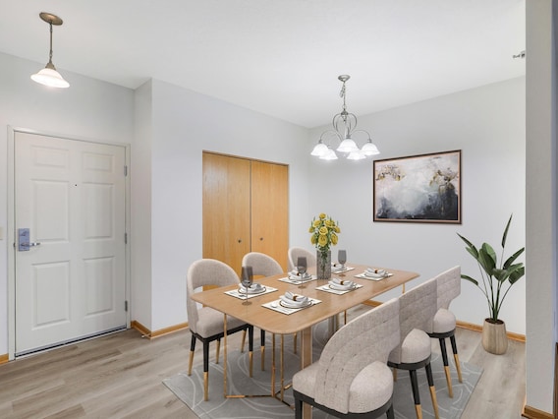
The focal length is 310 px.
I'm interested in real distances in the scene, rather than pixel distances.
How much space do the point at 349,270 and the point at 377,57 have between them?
6.32 ft

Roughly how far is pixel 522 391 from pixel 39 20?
14.3ft

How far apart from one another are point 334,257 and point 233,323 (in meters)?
2.51

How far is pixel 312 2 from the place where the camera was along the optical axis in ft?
6.56

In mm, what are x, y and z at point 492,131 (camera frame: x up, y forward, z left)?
(819, 3220, -2241)

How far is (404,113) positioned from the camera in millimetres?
3886

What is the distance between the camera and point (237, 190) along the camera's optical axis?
4015 millimetres

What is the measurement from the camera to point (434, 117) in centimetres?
363

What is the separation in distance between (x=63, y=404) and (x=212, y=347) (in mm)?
1173

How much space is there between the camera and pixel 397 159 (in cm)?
391

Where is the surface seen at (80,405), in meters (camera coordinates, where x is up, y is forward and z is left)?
(-1.32, 2.09, 1.34)

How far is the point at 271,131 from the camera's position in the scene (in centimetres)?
442

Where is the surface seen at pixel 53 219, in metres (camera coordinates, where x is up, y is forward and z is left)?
(-0.10, 2.97, 2.16)

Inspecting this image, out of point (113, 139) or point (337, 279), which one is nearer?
point (337, 279)

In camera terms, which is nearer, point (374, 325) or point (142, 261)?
point (374, 325)

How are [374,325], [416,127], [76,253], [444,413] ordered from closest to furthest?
[374,325], [444,413], [76,253], [416,127]

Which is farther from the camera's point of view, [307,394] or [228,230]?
[228,230]

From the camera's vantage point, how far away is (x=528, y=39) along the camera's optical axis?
6.19 ft

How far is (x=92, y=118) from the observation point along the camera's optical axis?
3192 mm

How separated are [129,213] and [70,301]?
3.35ft

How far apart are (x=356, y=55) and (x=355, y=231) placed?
2.38 meters

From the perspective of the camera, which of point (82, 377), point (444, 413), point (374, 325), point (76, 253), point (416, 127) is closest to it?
point (374, 325)

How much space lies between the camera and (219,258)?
3806 mm
